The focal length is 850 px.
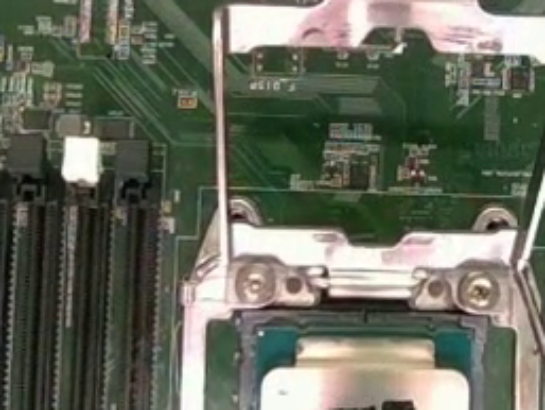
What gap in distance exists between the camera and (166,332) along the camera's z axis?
0.596 feet

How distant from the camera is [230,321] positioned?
7.11 inches

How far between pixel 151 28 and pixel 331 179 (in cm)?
5.0

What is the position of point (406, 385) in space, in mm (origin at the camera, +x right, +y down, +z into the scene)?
(27, 36, 175)

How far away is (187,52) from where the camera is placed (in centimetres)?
18.0

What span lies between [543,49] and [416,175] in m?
0.051

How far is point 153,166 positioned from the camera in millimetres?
181

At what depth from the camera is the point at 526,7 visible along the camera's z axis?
178 mm

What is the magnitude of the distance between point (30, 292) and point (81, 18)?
0.058 m

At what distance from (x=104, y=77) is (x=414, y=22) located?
76 millimetres

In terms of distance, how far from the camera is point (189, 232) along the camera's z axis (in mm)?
181

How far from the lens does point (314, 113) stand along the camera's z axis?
0.180m

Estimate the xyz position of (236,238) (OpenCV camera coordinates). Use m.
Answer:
(-0.007, 0.007, 0.176)

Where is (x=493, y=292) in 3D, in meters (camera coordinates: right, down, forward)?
(0.046, 0.018, 0.176)

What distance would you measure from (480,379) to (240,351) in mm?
51

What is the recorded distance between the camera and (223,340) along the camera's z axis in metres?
0.181

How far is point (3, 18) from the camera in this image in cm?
18.0

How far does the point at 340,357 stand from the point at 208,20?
76 mm
